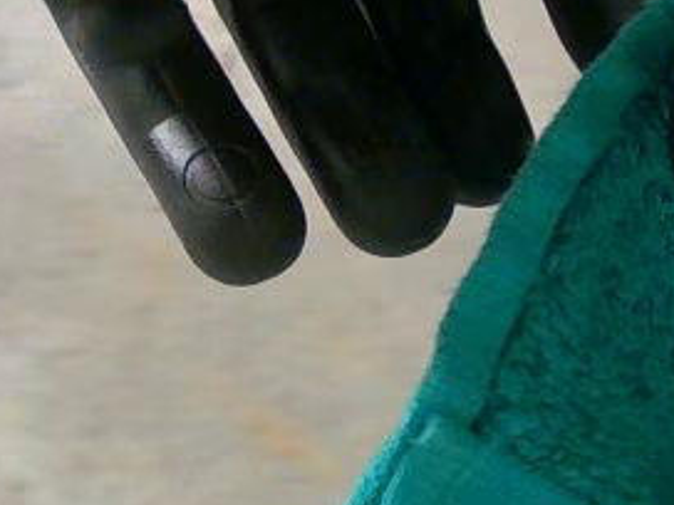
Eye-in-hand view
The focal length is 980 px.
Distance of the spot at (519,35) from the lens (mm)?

608mm.

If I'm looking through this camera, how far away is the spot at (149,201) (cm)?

66.5cm.

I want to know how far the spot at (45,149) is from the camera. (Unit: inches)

27.6in.

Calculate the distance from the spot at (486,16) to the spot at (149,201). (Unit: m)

0.250m.

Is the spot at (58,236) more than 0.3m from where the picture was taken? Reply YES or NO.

YES.

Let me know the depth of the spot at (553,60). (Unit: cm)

59.6cm.

